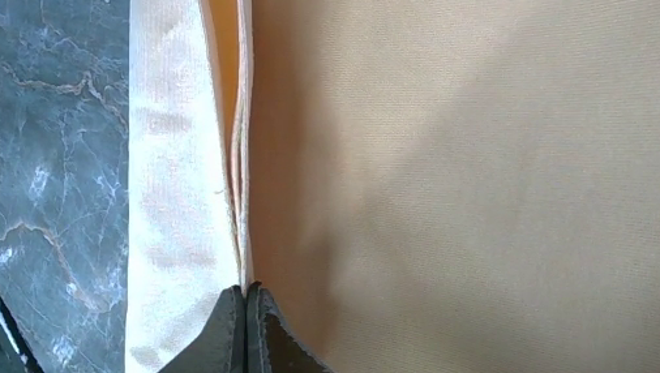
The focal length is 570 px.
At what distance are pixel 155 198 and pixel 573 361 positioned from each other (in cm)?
12.2

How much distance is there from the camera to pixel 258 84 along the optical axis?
0.545 feet

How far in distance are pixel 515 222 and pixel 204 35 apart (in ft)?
0.33

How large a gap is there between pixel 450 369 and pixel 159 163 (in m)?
0.10

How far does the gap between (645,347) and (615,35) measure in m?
0.07

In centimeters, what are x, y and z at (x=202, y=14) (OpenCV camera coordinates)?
(-3.8, -5.0, 16.8)

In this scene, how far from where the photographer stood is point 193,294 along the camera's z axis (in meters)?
0.17

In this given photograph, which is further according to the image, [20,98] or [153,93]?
[20,98]

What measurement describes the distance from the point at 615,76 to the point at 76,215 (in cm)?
18.3

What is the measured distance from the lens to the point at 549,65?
0.14 m

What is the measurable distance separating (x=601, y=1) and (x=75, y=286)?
19.5cm

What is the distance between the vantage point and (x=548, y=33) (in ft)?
0.45

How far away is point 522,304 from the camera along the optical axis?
0.14 meters

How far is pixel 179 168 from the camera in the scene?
0.555 ft

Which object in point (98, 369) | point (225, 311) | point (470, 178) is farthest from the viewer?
point (98, 369)

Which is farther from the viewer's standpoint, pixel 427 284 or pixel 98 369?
pixel 98 369

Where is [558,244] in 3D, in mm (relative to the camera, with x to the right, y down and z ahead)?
(51, 13, 133)

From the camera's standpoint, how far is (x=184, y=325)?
0.17 metres

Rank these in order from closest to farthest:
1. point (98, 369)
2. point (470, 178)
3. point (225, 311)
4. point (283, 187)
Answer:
point (225, 311)
point (470, 178)
point (283, 187)
point (98, 369)

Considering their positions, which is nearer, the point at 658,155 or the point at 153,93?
the point at 658,155

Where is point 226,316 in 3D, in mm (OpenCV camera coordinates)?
(-22, 28, 116)

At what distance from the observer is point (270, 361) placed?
0.09 metres

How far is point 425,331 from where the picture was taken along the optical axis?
146 mm
